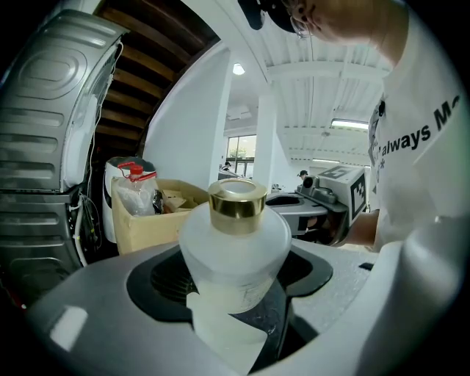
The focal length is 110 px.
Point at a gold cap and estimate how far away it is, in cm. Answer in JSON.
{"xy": [237, 201], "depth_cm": 6.3}
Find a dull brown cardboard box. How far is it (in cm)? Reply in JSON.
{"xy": [136, 233], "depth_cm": 24.4}
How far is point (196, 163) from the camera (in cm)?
89.2
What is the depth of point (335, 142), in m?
2.936
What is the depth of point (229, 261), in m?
0.063
